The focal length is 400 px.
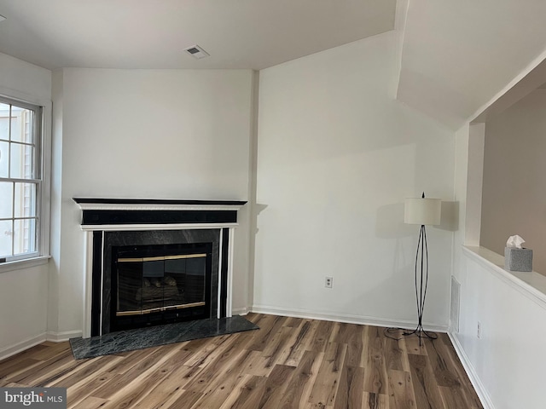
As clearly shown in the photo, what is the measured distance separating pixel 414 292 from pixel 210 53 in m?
3.18

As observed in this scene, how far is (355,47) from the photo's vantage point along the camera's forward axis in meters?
4.27

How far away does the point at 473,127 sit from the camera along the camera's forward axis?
3.51m

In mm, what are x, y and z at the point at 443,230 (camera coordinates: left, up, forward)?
(-1740, -266, 4055)

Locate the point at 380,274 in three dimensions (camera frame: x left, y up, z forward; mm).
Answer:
(-1147, -748, 4215)

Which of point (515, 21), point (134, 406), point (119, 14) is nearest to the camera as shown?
point (515, 21)

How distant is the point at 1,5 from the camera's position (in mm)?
2662

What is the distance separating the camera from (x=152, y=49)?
3.62 m

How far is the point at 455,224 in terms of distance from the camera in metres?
3.98

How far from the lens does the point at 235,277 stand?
14.5 feet

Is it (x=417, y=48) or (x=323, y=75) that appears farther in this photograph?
(x=323, y=75)

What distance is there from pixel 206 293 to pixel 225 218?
0.83 meters

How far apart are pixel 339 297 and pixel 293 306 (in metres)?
0.52

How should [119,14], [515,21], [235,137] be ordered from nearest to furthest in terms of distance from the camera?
[515,21] → [119,14] → [235,137]

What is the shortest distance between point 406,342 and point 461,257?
953 millimetres

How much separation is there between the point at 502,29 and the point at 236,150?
2.82 m

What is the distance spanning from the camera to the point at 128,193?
3.95 metres

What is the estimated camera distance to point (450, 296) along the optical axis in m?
4.00

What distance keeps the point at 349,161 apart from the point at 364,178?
247 mm

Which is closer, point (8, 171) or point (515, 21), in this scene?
point (515, 21)

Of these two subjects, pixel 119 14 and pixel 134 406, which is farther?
pixel 119 14

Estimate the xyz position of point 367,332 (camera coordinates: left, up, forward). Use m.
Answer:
(-0.95, -1.30, 4.01)

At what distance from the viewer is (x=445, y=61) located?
2.75 meters
